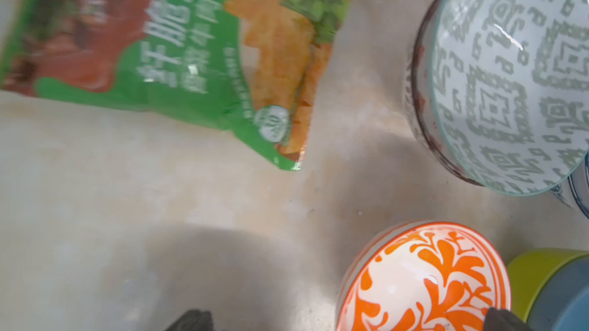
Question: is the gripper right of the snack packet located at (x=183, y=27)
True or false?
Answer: True.

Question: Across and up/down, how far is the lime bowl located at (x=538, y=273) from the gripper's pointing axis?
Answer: Right by 14.3 centimetres, down by 7.9 centimetres.

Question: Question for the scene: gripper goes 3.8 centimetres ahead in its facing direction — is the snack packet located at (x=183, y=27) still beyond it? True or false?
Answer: True.

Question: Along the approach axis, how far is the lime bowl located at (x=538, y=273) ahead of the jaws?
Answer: Roughly 8.5 centimetres.

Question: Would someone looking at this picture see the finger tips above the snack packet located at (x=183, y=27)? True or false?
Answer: False.

